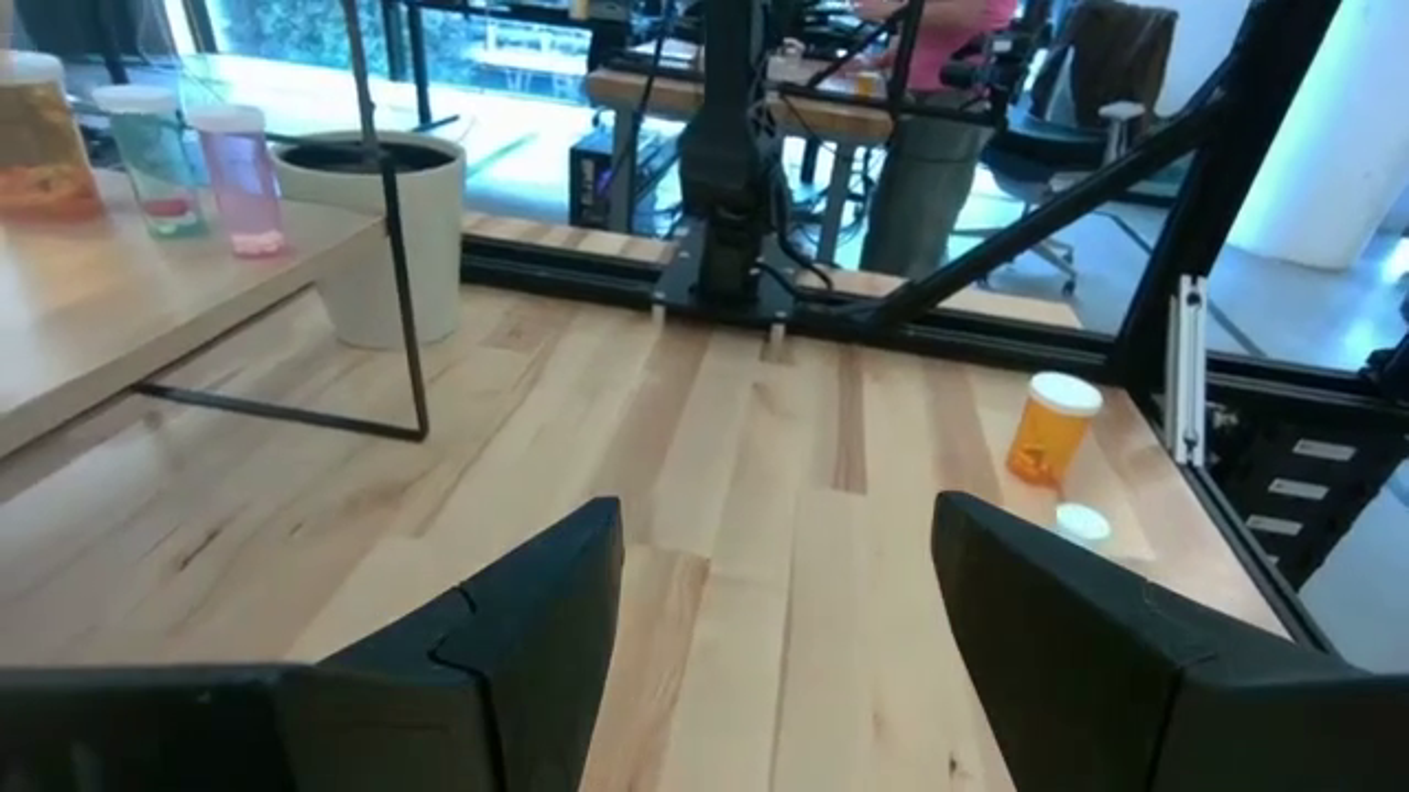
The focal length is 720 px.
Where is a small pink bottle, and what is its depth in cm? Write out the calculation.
Pixel: (227, 124)
Opposite edges: (222, 104), (254, 255)
Apparent size = √((254 − 222)² + (255 − 104)²) = 154 px
True size ≈ 6.2 cm
Distance from the camera = focal length × true size / apparent size = 720 × 6.2 / 154 = 29.0 cm
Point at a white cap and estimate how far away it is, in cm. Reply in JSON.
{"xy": [1060, 392], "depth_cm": 46.5}
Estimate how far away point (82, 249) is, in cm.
30.5
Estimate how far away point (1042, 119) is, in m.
3.310
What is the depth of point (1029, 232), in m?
0.577
